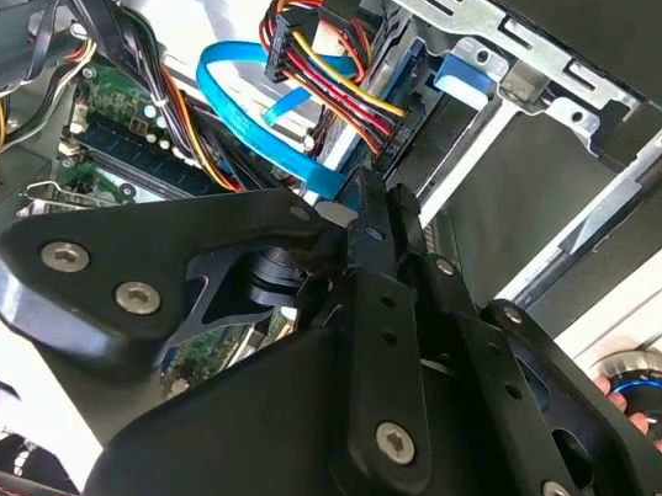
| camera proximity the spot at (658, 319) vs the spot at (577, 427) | the spot at (577, 427) |
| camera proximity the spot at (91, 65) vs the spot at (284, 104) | the spot at (284, 104) |
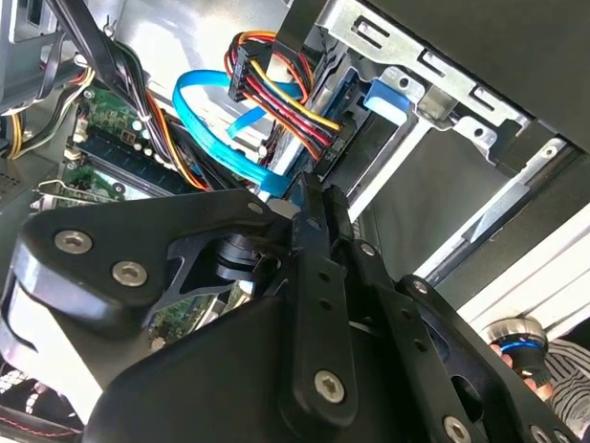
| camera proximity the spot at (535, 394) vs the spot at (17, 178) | the spot at (535, 394) |
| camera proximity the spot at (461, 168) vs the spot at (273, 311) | the spot at (273, 311) |
